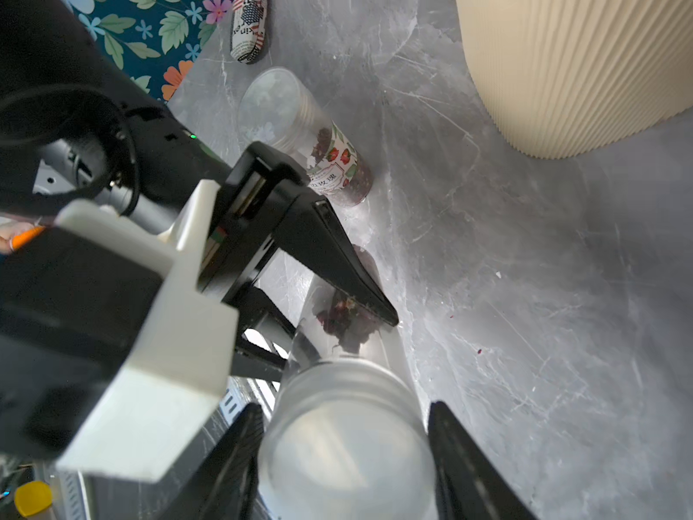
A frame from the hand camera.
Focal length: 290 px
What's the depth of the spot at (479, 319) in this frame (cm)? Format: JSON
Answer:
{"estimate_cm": 29.9}
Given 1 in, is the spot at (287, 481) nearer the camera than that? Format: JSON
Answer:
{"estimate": false}
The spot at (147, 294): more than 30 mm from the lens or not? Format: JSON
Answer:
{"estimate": true}
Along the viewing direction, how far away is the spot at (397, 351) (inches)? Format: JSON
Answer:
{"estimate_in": 5.1}
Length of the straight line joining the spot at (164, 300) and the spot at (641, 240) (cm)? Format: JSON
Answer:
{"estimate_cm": 35.3}
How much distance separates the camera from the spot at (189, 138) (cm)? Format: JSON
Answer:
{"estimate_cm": 15.2}
